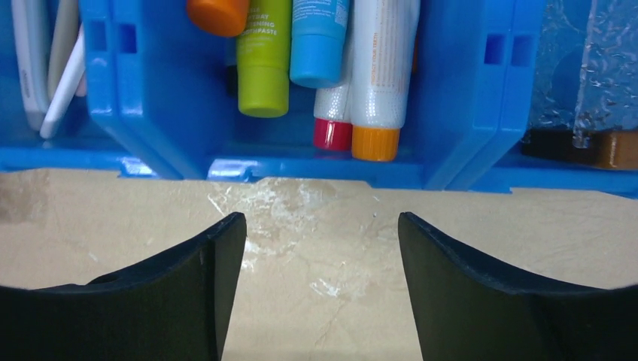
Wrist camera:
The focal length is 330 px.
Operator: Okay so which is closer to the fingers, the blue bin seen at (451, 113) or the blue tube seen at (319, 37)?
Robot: the blue bin
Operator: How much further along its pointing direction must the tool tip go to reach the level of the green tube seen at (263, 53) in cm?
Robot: 8.5 cm
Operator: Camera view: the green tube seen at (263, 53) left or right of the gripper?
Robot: left
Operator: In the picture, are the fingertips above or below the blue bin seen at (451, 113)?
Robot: below
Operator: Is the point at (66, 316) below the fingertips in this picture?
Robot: yes
